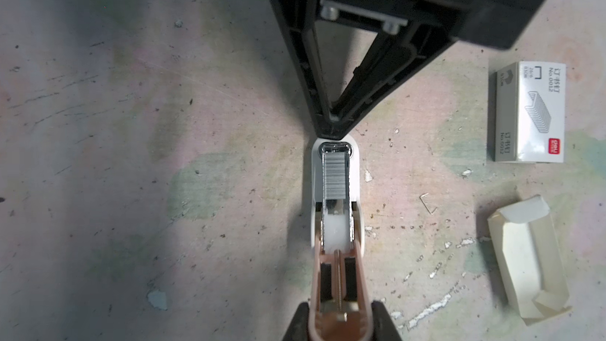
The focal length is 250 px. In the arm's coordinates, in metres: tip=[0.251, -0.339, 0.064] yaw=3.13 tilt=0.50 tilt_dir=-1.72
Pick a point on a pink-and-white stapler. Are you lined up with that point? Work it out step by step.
Pink-and-white stapler: pixel (337, 219)
Going straight down, the gripper lands at: (337, 312)
Offset right in the picture ≈ 0.003 m
Offset up in the picture ≈ 0.026 m
Picture right, in the arm's axes = (cos(yaw), sin(yaw)) = (cos(3.13), sin(3.13)) = (-1.000, 0.012)
Picture up, in the arm's axes = (-sin(yaw), cos(yaw)) = (-0.012, -1.000)
Move = offset right × picture right + offset up × picture up = 0.003 × (-1.000, 0.012) + 0.026 × (-0.012, -1.000) = (-0.003, -0.026) m
Target = tip + move = (0.251, -0.339) + (-0.003, -0.026) = (0.248, -0.365) m
Length of the move = √((-0.003)² + (-0.026)²) = 0.026 m
Lined up (within 0.02 m)? 0.026 ≥ 0.02, so no
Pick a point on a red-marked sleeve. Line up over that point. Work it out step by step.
Red-marked sleeve: pixel (531, 111)
Going straight down, the gripper lands at: (337, 312)
Offset right in the picture ≈ 0.115 m
Offset up in the picture ≈ 0.081 m
Picture right, in the arm's axes = (cos(yaw), sin(yaw)) = (cos(3.13), sin(3.13)) = (-1.000, 0.012)
Picture up, in the arm's axes = (-sin(yaw), cos(yaw)) = (-0.012, -1.000)
Move = offset right × picture right + offset up × picture up = 0.115 × (-1.000, 0.012) + 0.081 × (-0.012, -1.000) = (-0.116, -0.080) m
Target = tip + move = (0.251, -0.339) + (-0.116, -0.080) = (0.135, -0.419) m
Length of the move = √((-0.116)² + (-0.080)²) = 0.141 m
Lined up before moving (within 0.02 m)? 0.141 ≥ 0.02, so no
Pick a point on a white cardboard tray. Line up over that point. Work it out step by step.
White cardboard tray: pixel (528, 260)
Going straight down, the gripper lands at: (337, 312)
Offset right in the picture ≈ 0.128 m
Offset up in the picture ≈ -0.005 m, ignoring height (the point only appears above the landing spot because of the viewpoint)
Picture right, in the arm's axes = (cos(yaw), sin(yaw)) = (cos(3.13), sin(3.13)) = (-1.000, 0.012)
Picture up, in the arm's axes = (-sin(yaw), cos(yaw)) = (-0.012, -1.000)
Move = offset right × picture right + offset up × picture up = 0.128 × (-1.000, 0.012) + (-0.005) × (-0.012, -1.000) = (-0.128, 0.007) m
Target = tip + move = (0.251, -0.339) + (-0.128, 0.007) = (0.123, -0.332) m
Length of the move = √((-0.128)² + 0.007²) = 0.128 m
Lined up before moving (within 0.02 m)? 0.128 ≥ 0.02, so no
